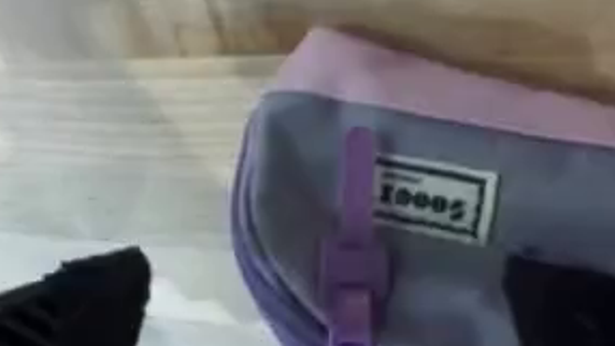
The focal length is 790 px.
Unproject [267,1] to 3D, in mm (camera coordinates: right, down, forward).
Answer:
(-13, -55, 254)

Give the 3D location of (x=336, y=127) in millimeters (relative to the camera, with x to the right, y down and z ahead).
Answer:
(8, -12, 218)

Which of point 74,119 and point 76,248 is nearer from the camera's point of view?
point 74,119

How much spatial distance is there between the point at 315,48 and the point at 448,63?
0.136ft

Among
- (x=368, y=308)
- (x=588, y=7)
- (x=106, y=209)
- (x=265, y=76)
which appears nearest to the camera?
(x=368, y=308)

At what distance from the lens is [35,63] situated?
1.010ft

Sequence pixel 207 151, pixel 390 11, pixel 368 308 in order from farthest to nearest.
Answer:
1. pixel 207 151
2. pixel 390 11
3. pixel 368 308

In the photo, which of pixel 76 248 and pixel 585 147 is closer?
pixel 585 147

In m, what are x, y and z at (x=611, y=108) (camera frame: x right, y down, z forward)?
(0.081, -0.017, 0.210)

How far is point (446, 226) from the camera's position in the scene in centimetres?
20.7

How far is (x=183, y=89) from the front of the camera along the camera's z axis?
0.947ft

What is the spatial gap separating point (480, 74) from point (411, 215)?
5.9cm

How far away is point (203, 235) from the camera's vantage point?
0.332 meters

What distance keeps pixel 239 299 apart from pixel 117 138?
90 mm

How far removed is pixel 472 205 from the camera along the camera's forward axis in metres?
0.206

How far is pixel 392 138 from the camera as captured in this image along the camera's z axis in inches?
8.36

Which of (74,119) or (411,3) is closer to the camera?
(411,3)

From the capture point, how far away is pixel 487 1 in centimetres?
22.8

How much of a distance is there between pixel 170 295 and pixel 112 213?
0.049m

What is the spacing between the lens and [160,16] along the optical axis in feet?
0.895

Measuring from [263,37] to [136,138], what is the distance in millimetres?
79

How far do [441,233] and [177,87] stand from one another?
12.6cm

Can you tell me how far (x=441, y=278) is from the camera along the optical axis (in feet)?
0.682
